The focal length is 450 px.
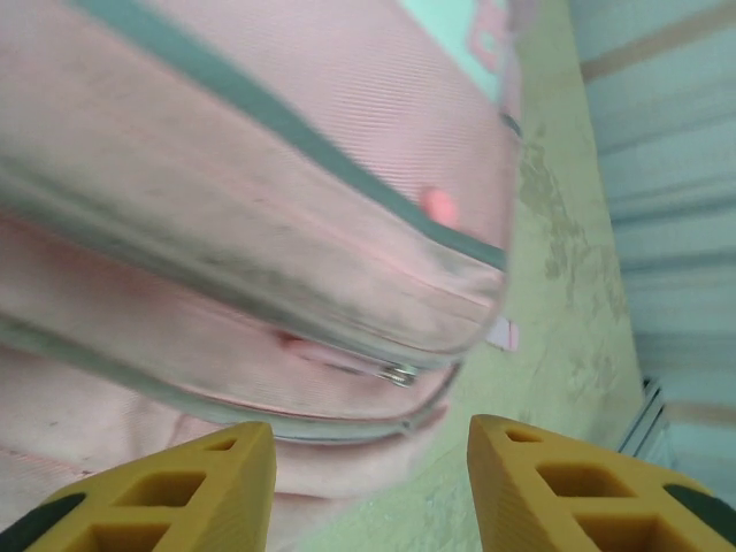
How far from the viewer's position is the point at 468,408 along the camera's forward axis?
358 mm

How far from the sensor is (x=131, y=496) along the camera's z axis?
67mm

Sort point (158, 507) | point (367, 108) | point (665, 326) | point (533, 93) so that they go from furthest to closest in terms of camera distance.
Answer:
point (665, 326) → point (533, 93) → point (367, 108) → point (158, 507)

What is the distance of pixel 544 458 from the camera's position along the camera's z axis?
2.83 inches

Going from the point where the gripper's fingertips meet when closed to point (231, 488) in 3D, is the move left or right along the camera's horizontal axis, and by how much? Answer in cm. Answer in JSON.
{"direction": "left", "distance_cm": 2.2}

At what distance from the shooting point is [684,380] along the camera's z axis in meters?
0.657

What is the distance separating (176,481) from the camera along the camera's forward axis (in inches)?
2.86

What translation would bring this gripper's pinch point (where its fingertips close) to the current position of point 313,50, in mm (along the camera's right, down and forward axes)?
(-21, -118, 72)

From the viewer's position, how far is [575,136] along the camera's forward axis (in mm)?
564

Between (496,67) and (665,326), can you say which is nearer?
(496,67)

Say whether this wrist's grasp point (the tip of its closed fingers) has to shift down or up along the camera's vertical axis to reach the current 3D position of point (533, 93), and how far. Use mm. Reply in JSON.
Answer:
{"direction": "up", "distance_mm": 235}

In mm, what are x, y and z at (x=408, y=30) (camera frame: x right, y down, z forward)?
(20, -111, 202)

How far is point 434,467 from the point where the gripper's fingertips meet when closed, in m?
0.256

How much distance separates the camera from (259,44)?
0.150m

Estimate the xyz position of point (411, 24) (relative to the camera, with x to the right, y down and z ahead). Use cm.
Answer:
(2.1, -11.4, 20.3)

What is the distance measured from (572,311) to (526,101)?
23.5 cm

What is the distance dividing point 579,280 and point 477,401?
0.249 metres

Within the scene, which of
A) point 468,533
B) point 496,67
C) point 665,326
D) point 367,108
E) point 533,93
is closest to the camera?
point 367,108

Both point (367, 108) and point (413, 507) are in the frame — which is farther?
point (413, 507)

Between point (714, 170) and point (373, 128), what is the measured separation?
59.7cm

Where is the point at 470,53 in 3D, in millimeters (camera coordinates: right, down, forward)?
(56, -116, 234)

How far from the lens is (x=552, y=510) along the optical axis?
0.192 ft

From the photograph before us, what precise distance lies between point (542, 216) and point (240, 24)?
40.5 centimetres

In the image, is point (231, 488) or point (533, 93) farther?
point (533, 93)

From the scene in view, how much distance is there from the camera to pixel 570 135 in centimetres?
55.6

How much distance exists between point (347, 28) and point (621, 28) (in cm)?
60.5

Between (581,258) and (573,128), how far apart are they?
167mm
